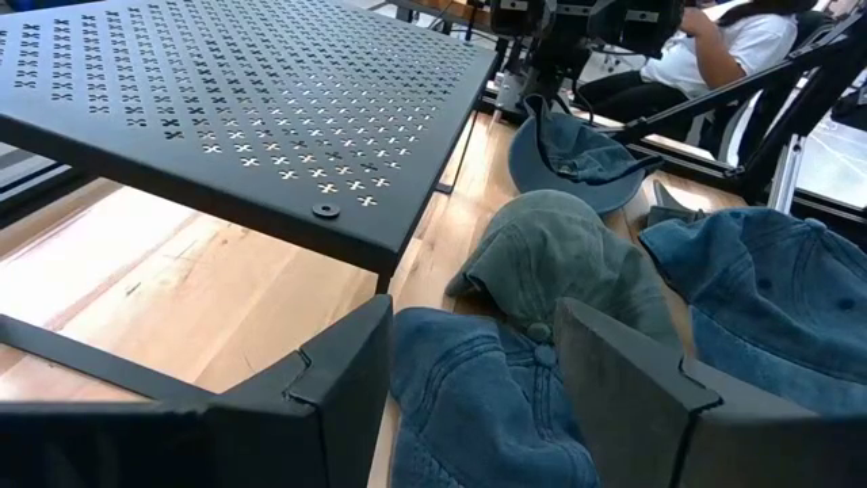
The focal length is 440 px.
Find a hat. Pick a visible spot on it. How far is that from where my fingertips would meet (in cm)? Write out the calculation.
Where the fingertips would meet: pixel (477, 324), depth ≈ 11.0 cm
Hat: pixel (566, 160), depth ≈ 62.0 cm
Forward = object depth − fingertip depth = 62.0 − 11.0 = 51.0 cm
Right of the fingertips ≈ 17.4 cm
Down from the fingertips ≈ -14.2 cm
Total distance = √(forward² + right² + down²) = √(51.0² + 17.4² + (-14.2)²) = 55.7 cm
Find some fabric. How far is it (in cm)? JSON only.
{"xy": [766, 273], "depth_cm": 38.6}
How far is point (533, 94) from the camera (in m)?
0.619
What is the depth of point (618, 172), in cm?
60.0
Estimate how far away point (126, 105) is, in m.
0.174
